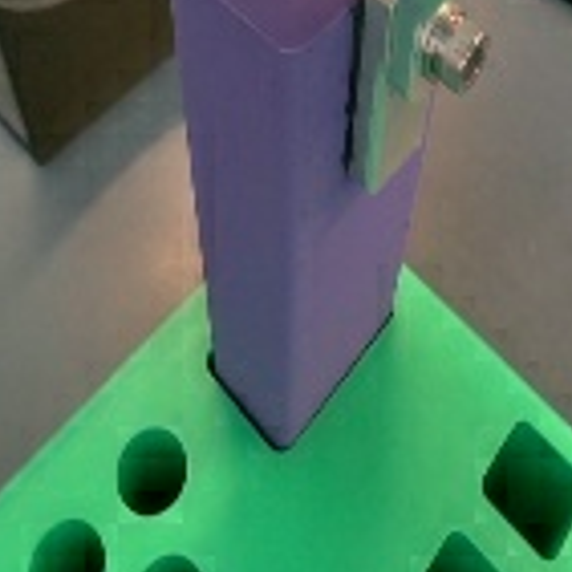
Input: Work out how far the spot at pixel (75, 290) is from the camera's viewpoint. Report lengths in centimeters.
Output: 28.5
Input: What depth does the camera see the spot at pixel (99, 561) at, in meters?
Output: 0.204
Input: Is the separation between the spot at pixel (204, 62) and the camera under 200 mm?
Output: Yes
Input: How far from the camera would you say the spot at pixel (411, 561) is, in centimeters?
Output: 19.1
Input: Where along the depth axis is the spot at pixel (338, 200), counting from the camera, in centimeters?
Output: 15.0
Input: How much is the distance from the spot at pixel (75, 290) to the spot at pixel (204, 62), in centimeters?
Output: 17.9
